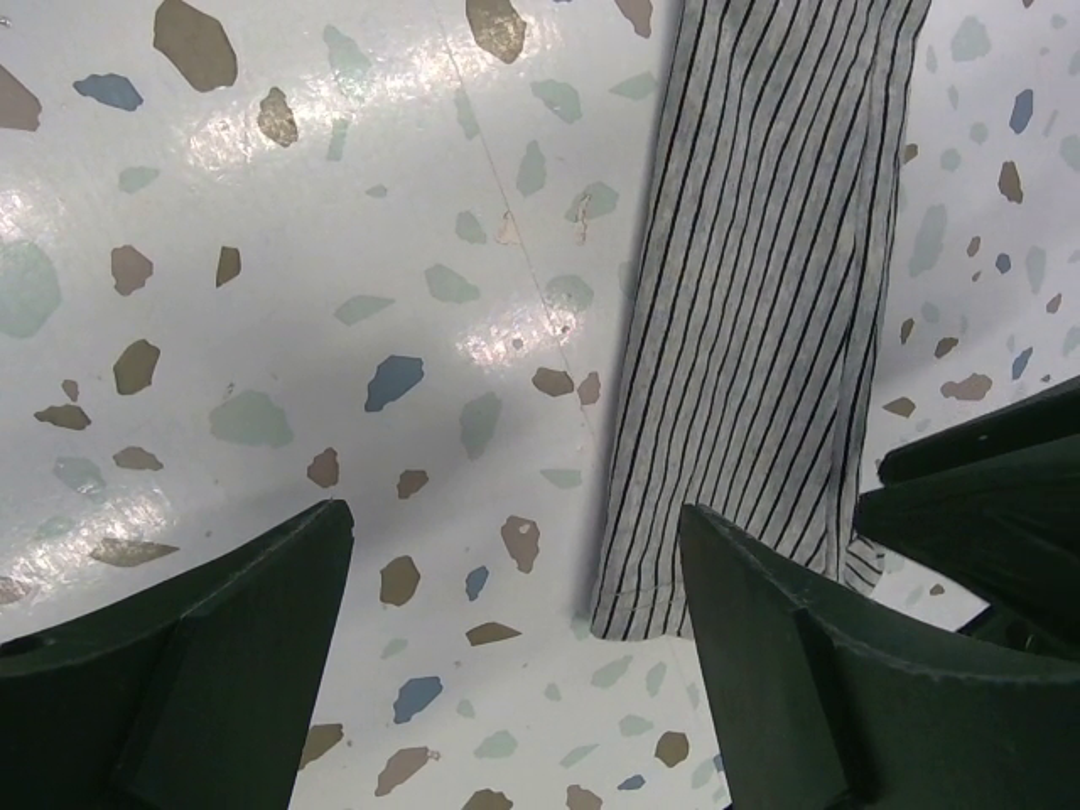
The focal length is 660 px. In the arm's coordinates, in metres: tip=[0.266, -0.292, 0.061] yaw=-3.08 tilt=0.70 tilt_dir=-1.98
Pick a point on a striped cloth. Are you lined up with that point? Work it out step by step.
Striped cloth: pixel (751, 346)
Going straight down, the gripper lands at: (459, 458)
Gap right in the image ≈ 0.102 m
Gap up in the image ≈ 0.029 m
Image right, in the arm's axes = (cos(yaw), sin(yaw)) = (cos(-3.08), sin(-3.08)) = (-0.998, -0.062)
Image up, in the arm's axes = (-sin(yaw), cos(yaw)) = (0.062, -0.998)
Move = gap right × image right + gap up × image up = 0.102 × (-0.998, -0.062) + 0.029 × (0.062, -0.998) = (-0.100, -0.035) m
Target = tip + move = (0.266, -0.292) + (-0.100, -0.035) = (0.166, -0.327) m
Length of the move = √((-0.100)² + (-0.035)²) = 0.106 m
Lined up (within 0.02 m)? 0.106 ≥ 0.02, so no
